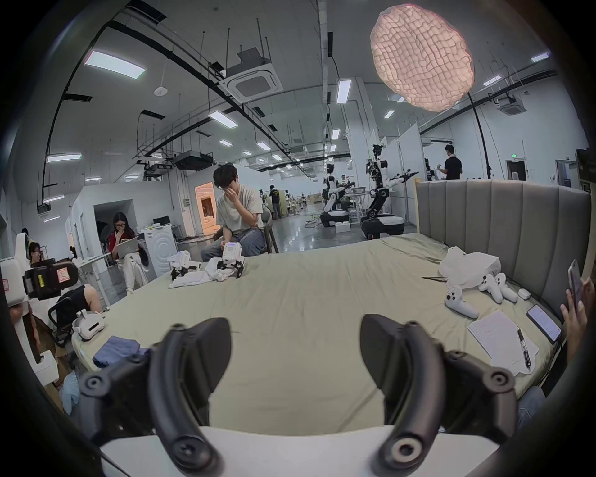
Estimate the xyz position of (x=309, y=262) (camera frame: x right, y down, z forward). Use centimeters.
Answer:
(5.7, 12.8, 93.4)

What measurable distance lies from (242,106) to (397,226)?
4.923 metres

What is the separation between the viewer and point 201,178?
22.070 feet

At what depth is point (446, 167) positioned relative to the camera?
273.6 centimetres

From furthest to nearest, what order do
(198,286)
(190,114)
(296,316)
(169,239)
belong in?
1. (190,114)
2. (169,239)
3. (198,286)
4. (296,316)

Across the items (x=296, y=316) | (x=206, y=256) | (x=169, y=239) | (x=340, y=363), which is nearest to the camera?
(x=340, y=363)

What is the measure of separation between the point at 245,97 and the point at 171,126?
3.562 metres

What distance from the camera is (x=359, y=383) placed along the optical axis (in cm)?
25.5

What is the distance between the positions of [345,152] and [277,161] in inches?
117.01

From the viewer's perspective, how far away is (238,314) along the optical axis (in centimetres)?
55.7

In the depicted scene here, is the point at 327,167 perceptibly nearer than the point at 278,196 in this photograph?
Yes

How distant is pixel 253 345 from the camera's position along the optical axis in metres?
0.406

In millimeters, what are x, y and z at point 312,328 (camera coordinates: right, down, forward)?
(38, 248, 447)

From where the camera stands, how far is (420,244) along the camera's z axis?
0.829m

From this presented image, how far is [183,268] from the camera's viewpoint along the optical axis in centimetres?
100.2

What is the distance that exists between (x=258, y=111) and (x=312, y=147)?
2.791 metres

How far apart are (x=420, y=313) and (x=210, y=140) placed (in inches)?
333.03

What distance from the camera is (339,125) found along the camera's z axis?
5.980 m

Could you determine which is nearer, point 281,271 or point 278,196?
point 281,271

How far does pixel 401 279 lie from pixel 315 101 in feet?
23.604

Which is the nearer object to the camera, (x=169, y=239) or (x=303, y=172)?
(x=169, y=239)

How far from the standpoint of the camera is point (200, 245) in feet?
16.900

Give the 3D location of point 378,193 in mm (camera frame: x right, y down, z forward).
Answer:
(1244, -713, 2504)
